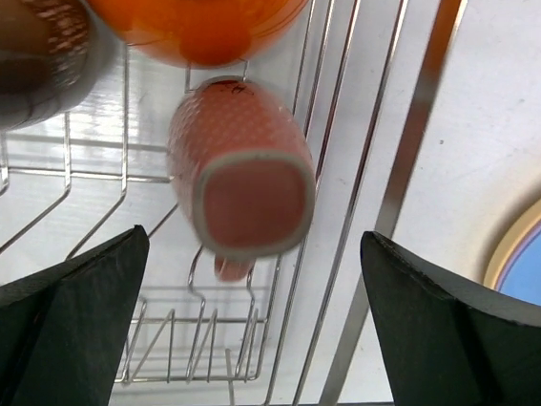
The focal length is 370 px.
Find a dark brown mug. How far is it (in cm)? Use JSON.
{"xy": [36, 49], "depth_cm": 12.4}
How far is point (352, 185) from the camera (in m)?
0.272
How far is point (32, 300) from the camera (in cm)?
8.0
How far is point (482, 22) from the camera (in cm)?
23.7
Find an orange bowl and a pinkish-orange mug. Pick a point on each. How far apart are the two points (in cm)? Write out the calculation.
Orange bowl: at (206, 13), depth ≈ 13.9 cm
Pinkish-orange mug: at (238, 152), depth ≈ 12.1 cm
Difference in the image plane ≈ 5.6 cm
Depth difference = 13.9 - 12.1 = 1.8 cm
Straight-line distance = √(difference in the image plane² + depth difference²) = √(5.6² + 1.8²) = 5.9 cm
